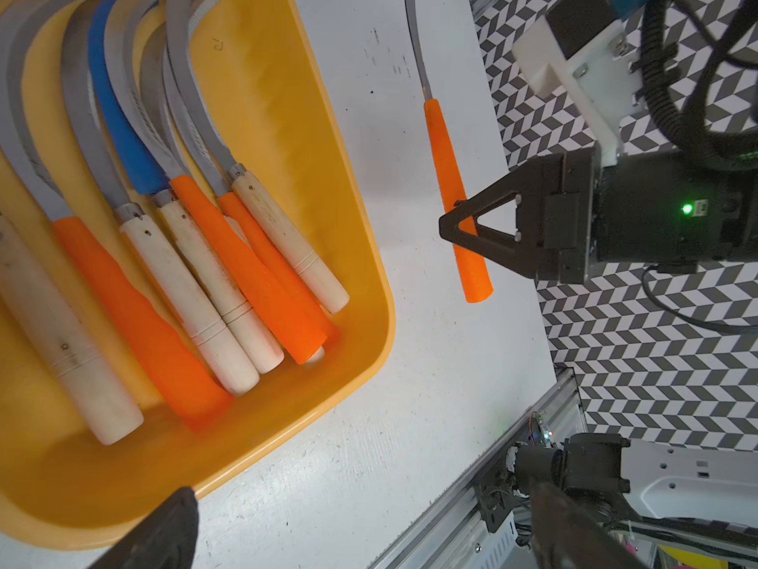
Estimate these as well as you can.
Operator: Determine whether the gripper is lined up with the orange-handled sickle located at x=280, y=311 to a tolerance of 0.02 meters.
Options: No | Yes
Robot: No
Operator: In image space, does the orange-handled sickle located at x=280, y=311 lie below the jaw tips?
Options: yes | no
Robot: no
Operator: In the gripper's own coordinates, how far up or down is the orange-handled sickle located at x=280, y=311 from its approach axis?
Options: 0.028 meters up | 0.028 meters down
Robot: 0.028 meters down
